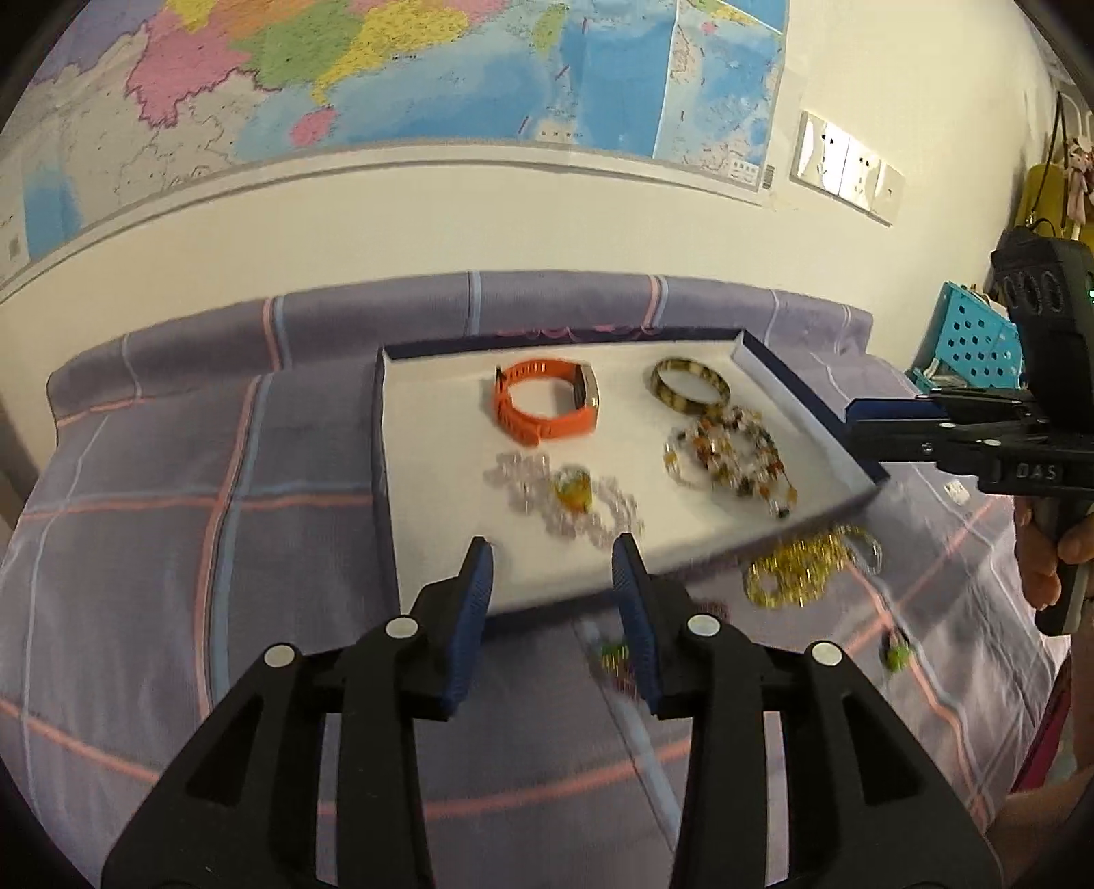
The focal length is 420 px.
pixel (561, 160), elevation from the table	13 cm
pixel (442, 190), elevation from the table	11 cm
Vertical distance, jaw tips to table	5 cm
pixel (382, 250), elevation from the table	6 cm
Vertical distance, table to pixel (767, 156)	19 cm
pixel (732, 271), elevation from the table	5 cm
